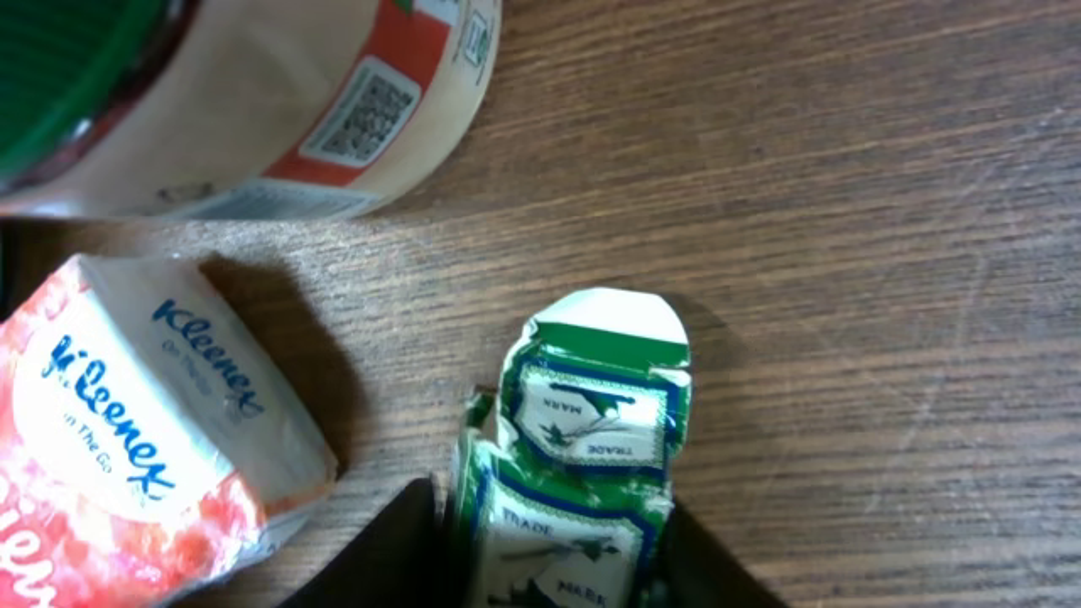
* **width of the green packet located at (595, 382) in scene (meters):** 0.03
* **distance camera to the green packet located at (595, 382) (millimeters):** 76
